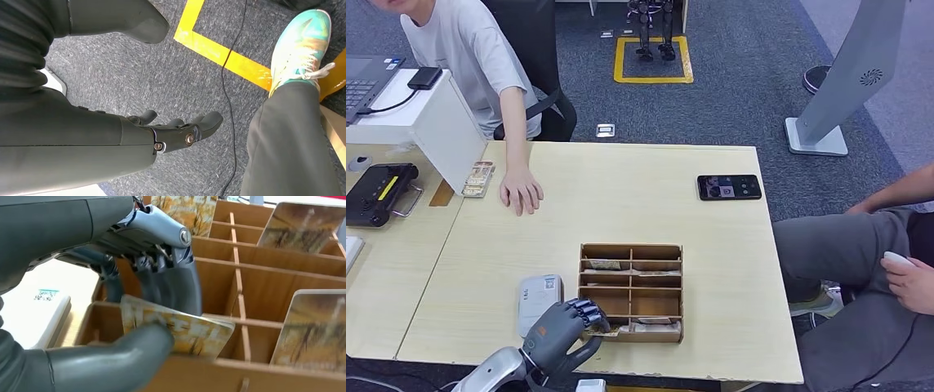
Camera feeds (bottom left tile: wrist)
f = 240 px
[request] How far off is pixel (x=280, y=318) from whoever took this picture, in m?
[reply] It's 0.232 m away.
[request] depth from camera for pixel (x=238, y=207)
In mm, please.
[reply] Estimated at 258 mm.
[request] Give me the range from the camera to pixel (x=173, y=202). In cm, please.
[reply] The camera is 21.4 cm from pixel (x=173, y=202).
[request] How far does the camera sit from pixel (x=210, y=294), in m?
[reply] Approximately 0.220 m.
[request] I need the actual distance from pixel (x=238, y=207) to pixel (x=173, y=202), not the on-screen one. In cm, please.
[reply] Somewhere around 8.4 cm.
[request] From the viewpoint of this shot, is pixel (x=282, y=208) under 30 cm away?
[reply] yes
